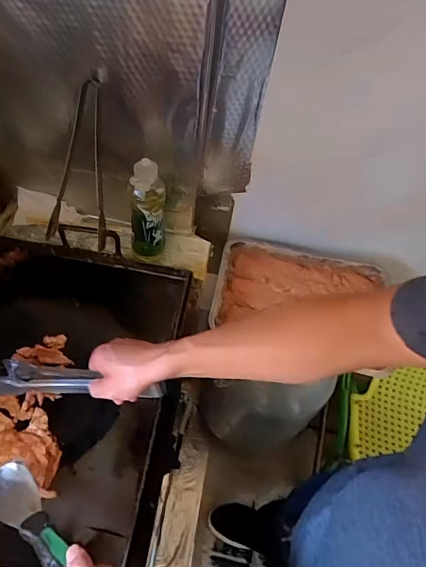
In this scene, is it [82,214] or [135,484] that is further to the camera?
[82,214]

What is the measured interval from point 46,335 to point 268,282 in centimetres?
48.3

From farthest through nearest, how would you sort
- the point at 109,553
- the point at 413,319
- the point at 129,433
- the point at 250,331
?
the point at 129,433 > the point at 109,553 > the point at 250,331 > the point at 413,319

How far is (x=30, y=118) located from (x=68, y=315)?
0.381 m

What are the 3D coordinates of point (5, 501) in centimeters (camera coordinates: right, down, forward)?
(-26.2, 26.9, 50.2)

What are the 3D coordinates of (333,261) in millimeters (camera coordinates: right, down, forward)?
(251, -58, 955)

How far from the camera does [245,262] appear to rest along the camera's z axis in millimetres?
954

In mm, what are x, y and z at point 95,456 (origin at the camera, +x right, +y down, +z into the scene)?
(-181, 254, 617)

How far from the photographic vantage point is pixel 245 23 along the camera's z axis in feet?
1.984

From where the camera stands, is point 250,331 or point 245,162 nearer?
point 250,331

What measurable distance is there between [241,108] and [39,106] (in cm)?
36.7

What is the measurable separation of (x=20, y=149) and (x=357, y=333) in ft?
2.272

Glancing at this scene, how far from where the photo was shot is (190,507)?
132.2 centimetres

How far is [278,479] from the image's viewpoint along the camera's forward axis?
1.399 metres

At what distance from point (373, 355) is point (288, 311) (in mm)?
90

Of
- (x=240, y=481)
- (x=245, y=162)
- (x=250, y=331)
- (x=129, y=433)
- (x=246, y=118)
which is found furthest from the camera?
(x=240, y=481)

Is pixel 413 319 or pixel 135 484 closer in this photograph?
pixel 413 319

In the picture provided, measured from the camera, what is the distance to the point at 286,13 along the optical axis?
1.938 ft

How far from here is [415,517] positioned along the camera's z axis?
338 mm

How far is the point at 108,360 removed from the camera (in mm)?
520

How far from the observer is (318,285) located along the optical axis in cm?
93.5

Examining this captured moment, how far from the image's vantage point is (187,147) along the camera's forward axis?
2.314 ft

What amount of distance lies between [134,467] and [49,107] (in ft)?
2.032
